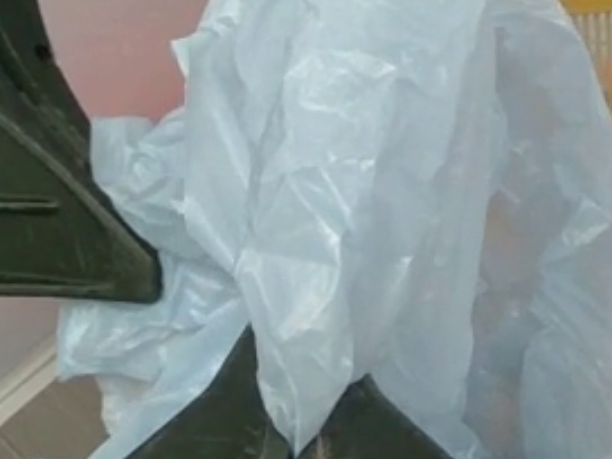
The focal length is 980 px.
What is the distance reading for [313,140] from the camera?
0.105 metres

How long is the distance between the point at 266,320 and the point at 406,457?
21mm

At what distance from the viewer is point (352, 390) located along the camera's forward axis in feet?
0.357

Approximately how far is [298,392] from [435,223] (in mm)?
25

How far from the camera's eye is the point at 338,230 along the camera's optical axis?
0.100m

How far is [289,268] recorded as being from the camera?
101mm

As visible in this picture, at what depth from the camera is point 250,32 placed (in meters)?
0.161

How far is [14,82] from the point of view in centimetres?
26.9

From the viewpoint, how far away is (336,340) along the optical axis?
0.322ft

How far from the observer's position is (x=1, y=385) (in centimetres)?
86.0

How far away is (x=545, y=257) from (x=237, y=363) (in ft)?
0.174

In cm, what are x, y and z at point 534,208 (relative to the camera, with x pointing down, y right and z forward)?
(-0.3, 3.4, 14.4)

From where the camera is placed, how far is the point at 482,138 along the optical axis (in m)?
0.117

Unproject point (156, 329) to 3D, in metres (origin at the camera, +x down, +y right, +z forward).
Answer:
(0.024, -0.036, 0.233)

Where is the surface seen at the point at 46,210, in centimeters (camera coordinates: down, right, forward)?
(-0.5, -6.7, 25.3)

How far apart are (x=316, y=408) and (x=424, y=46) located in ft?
0.140
